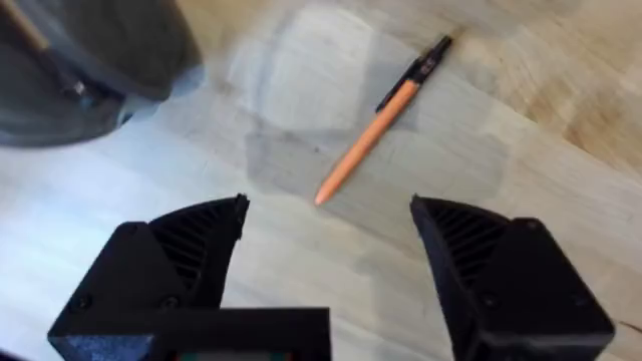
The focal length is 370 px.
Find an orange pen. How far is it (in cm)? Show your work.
Location: (399, 96)
Edge pixels: (315, 203), (448, 36)
Size in the image = sqrt((448 - 315)^2 + (203 - 36)^2) = 213 px
Physical size: about 14.9 cm
Depth = focal length * physical size / size in the image = 370 * 14.9 / 213 = 25.9 cm
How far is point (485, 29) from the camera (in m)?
0.24
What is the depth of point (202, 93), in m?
0.27
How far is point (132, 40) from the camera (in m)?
0.22
